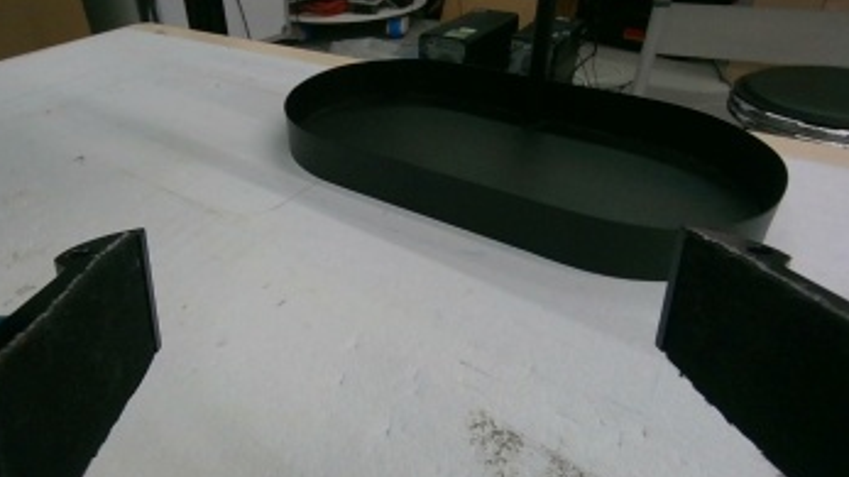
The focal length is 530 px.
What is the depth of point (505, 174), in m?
0.326
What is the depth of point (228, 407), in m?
0.194
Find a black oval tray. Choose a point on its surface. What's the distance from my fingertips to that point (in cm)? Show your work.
Where the fingertips would meet: pixel (391, 258), depth ≈ 11.2 cm
Black oval tray: pixel (576, 172), depth ≈ 32.5 cm
Forward = object depth - fingertip depth = 32.5 - 11.2 = 21.3 cm
Right of the fingertips ≈ 13.0 cm
Down from the fingertips ≈ -4.0 cm
Total distance = √(forward² + right² + down²) = √(21.3² + 13.0² + (-4.0)²) = 25.3 cm
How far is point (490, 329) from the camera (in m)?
0.221
